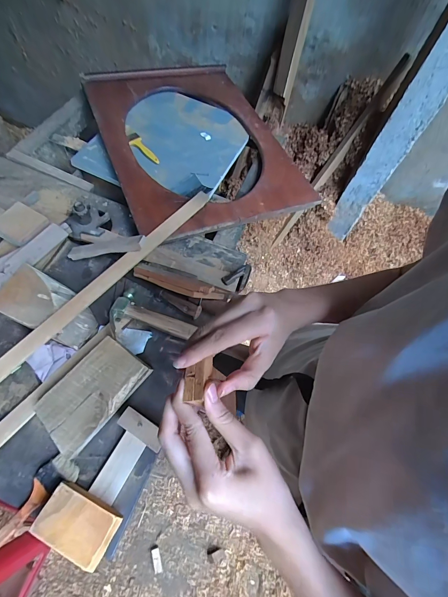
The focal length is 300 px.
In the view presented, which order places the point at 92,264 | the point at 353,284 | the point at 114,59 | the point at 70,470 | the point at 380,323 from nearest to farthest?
the point at 380,323 < the point at 353,284 < the point at 70,470 < the point at 92,264 < the point at 114,59

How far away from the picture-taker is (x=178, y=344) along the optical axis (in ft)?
2.141

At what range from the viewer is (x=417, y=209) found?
4.730 feet

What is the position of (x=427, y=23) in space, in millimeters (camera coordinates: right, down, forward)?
(661, -900, 1007)

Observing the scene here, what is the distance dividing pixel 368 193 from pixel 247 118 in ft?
1.742

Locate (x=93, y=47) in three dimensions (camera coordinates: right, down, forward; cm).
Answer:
(-55.7, -107.1, 125.2)

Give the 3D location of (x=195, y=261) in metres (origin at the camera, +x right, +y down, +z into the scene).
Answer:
(-0.071, -0.092, 0.744)

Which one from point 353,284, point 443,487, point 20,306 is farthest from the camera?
point 20,306

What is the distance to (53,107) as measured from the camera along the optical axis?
1.588 m

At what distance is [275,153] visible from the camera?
947mm

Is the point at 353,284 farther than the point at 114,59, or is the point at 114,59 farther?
the point at 114,59

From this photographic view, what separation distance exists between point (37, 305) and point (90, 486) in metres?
0.355

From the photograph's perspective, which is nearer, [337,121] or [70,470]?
[70,470]

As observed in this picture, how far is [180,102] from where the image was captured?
103.3cm

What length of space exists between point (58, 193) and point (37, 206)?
0.076 m

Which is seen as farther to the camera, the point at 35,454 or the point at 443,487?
the point at 35,454

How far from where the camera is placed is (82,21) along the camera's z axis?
117.7 cm

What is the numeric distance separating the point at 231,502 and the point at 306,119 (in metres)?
1.414

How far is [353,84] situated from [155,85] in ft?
2.324

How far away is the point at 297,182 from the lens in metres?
0.874

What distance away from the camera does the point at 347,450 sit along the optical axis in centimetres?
27.0

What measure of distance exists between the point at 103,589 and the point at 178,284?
112.8 cm

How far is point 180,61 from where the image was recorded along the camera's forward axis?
45.36 inches
